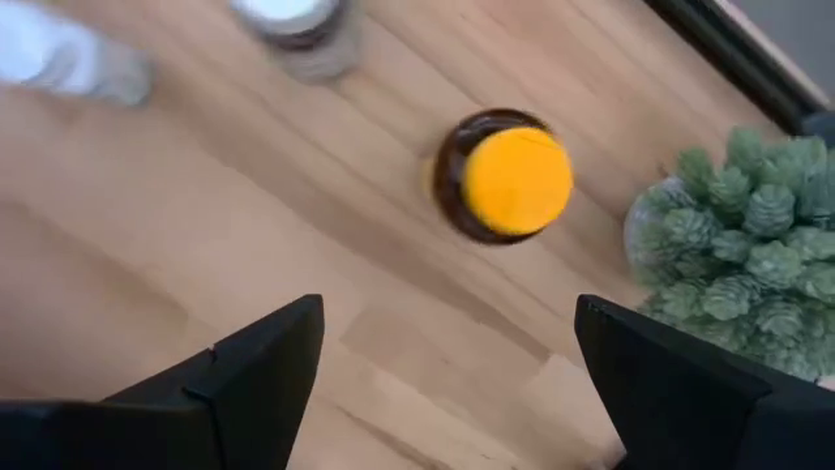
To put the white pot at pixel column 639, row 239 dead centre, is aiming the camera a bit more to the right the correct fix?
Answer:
Yes
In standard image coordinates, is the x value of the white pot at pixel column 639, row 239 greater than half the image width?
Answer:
Yes
